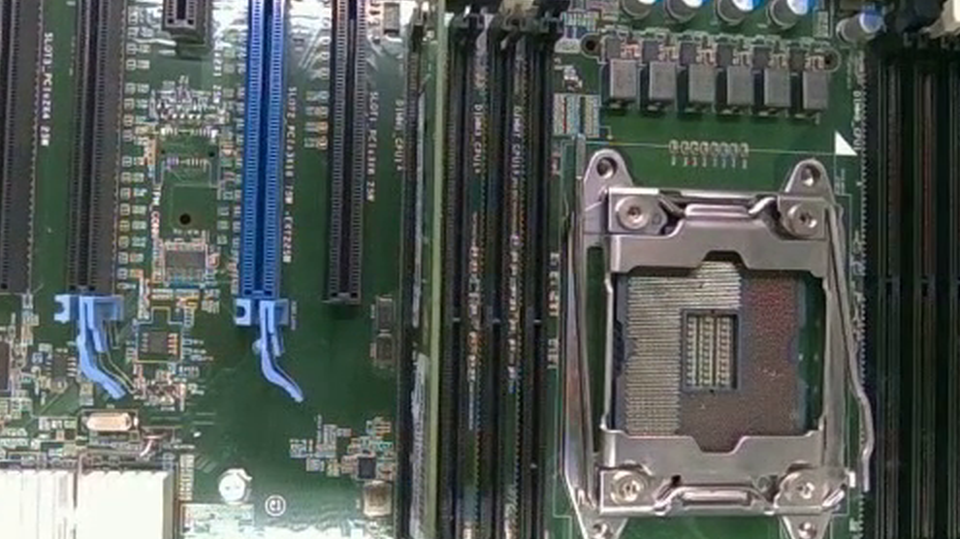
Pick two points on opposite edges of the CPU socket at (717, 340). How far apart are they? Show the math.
True span ≈ 8.4 cm
Edge pixels: (717, 190), (717, 514)
Span in the image = 514 - 190 = 324 px
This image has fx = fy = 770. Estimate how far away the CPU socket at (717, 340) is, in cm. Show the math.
Distance = focal length × true span / span in the image = 770 × 8.4 / 324 = 20.0 cm
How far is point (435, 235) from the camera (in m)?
0.188
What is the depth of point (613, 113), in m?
0.201
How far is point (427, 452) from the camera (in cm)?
18.8
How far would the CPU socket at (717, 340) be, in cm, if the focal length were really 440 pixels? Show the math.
Distance = focal length × true span / span in the image = 440 × 8.4 / 324 = 11.4 cm
